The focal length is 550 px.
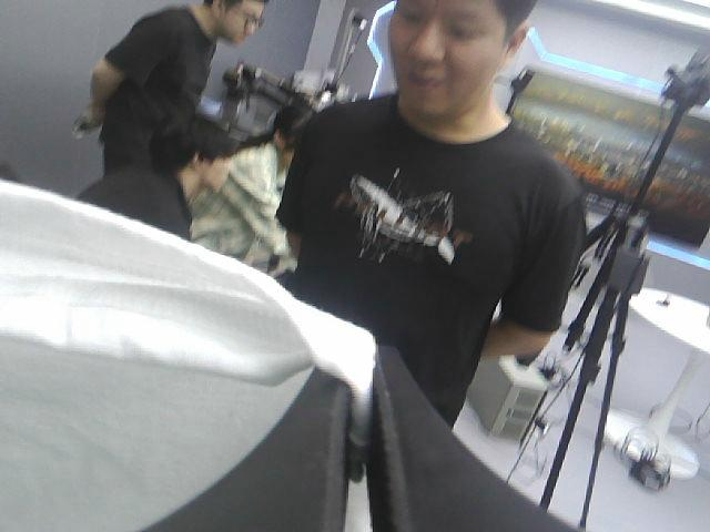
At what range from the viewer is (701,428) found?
8.854ft

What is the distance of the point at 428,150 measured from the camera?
751mm

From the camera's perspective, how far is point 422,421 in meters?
0.087

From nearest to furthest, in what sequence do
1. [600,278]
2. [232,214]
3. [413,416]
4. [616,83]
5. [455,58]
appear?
[413,416] < [455,58] < [600,278] < [232,214] < [616,83]

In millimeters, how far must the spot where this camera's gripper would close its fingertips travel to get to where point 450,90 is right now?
586

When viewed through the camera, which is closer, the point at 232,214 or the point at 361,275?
the point at 361,275

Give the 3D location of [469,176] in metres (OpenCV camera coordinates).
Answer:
(0.155, -0.085, 0.732)

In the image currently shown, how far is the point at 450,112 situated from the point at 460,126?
3.1 cm

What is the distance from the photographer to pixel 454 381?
0.853 metres

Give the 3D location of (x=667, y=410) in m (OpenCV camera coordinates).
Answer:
(1.394, 0.759, 2.462)

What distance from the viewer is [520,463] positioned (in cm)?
212.6

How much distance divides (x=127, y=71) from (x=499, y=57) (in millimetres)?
1271

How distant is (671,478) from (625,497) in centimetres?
34.5

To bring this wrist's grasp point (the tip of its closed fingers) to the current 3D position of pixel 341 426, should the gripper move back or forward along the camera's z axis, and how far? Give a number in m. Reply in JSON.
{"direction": "back", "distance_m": 0.037}

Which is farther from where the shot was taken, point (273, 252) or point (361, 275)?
point (273, 252)

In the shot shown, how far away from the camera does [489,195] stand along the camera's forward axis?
2.381 feet

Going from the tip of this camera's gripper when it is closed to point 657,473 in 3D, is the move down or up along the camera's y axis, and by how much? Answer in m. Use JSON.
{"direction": "down", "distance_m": 0.930}

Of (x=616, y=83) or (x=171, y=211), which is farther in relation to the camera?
(x=616, y=83)

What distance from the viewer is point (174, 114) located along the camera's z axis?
65.92 inches

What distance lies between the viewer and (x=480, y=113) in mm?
719

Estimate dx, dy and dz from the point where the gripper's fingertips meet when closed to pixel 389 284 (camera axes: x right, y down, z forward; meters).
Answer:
(0.051, 0.032, 0.675)

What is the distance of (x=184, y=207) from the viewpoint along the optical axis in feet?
5.627

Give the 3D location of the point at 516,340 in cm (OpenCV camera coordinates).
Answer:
(25.0, 15.5, 84.7)

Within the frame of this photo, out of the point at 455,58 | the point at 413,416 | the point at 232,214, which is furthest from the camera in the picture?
the point at 232,214

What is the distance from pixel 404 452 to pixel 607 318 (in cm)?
144.2

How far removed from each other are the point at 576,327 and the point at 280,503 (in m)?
1.603

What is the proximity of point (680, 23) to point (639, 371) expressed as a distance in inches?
86.33
